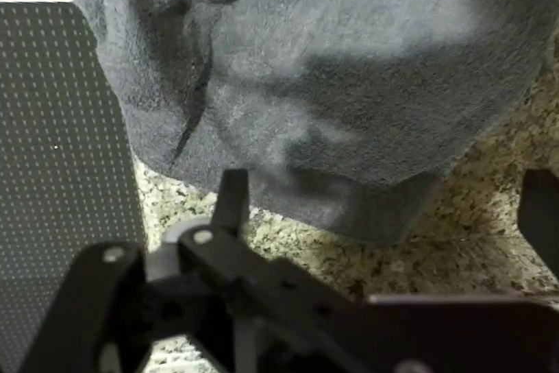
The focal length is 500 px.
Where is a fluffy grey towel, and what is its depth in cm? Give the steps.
Pixel: (322, 22)
Edge pixels: (103, 67), (539, 67)
Span in pixels = 539 − 103 = 436 px
Physical span ≈ 31.4 cm
Depth = focal length × physical span ÷ span in pixels = 500 × 31.4 ÷ 436 = 36.0 cm
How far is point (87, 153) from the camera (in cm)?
142.4
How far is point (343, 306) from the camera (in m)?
0.086
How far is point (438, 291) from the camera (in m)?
0.476
